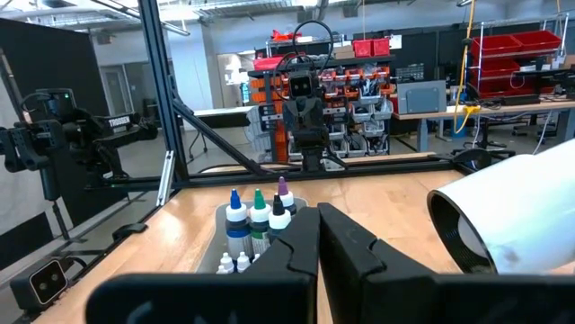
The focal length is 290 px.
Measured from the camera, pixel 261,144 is 2927 mm away.
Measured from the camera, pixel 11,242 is 1913 mm away.
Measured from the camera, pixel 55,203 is 2222 mm away.
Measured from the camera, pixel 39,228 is 2110 mm away.
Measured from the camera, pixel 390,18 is 4617 mm away.
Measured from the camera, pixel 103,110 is 2823 mm away.
